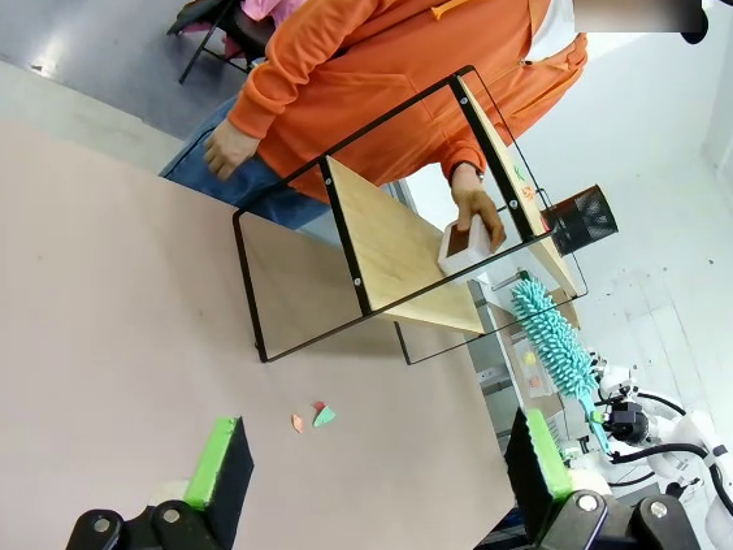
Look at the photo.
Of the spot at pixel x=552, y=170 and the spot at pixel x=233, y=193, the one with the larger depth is the spot at pixel x=552, y=170.
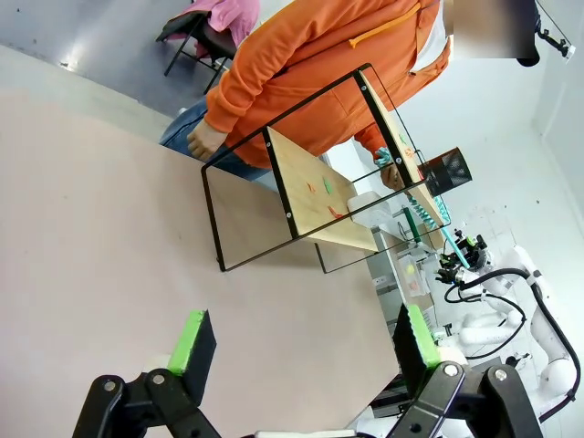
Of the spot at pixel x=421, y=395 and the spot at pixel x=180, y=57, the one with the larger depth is the spot at pixel x=180, y=57.
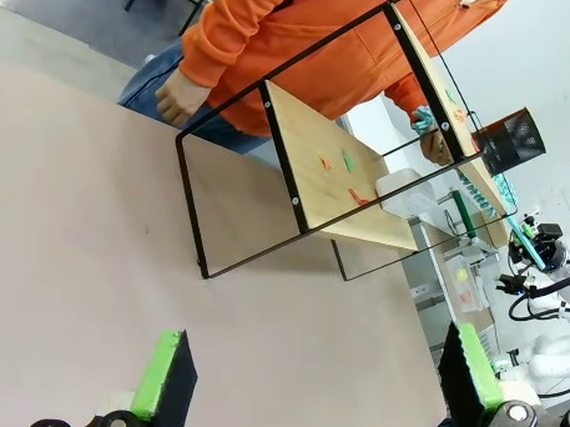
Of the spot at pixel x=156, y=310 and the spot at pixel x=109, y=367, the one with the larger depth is the spot at pixel x=156, y=310.
